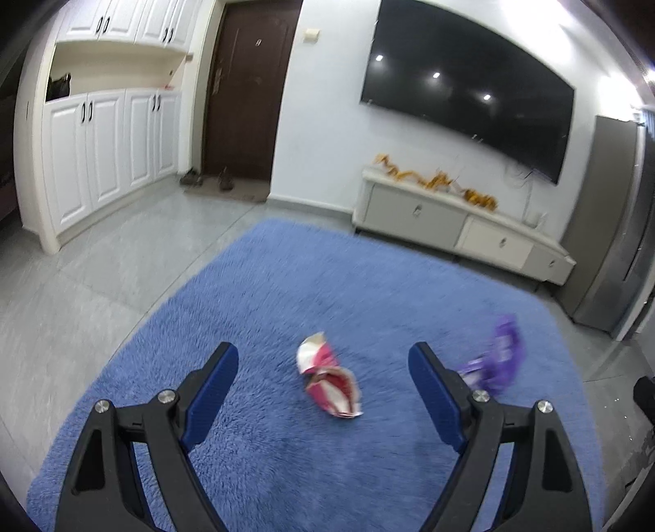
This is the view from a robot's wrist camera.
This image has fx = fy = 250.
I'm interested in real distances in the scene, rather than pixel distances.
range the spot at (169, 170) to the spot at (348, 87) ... 172 cm.
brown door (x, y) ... (246, 90)
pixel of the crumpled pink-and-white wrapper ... (328, 379)
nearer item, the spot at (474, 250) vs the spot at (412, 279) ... The spot at (412, 279).
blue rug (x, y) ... (328, 278)
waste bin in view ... No.
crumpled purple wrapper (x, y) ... (498, 360)
